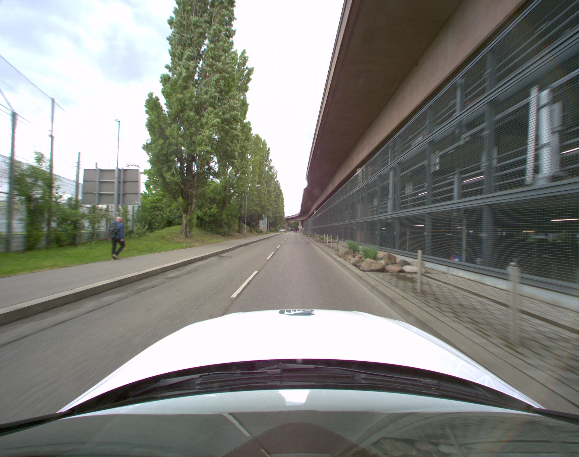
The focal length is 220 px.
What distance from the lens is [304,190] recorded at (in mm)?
50897

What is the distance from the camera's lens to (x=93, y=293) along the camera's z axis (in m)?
5.01

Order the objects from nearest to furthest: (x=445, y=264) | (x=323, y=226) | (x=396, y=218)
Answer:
1. (x=445, y=264)
2. (x=396, y=218)
3. (x=323, y=226)

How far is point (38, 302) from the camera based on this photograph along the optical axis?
158 inches

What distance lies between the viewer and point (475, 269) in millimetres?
5768

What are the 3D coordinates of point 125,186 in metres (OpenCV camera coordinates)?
(-8.42, -2.02, 10.83)

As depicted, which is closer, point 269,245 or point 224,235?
point 269,245

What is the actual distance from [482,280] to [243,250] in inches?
512

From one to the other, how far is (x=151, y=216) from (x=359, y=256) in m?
24.2

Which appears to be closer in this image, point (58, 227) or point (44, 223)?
point (44, 223)

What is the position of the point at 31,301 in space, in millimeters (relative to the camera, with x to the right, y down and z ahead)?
(-4985, 1388, 4123)

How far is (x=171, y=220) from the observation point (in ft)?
80.9

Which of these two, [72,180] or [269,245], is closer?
[72,180]

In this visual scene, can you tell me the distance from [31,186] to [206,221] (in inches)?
758

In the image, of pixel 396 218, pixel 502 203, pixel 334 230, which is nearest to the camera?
pixel 502 203

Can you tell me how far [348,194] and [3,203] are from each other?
20.9 m

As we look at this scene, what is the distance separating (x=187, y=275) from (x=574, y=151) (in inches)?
388

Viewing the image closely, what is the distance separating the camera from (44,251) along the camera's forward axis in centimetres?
1023

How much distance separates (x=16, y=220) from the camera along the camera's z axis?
9.55 meters

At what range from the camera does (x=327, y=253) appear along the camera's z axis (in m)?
12.6

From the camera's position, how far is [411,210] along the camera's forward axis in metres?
9.07

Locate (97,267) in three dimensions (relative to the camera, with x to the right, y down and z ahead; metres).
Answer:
(-6.76, 1.38, 7.49)

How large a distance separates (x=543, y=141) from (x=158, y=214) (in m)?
28.7
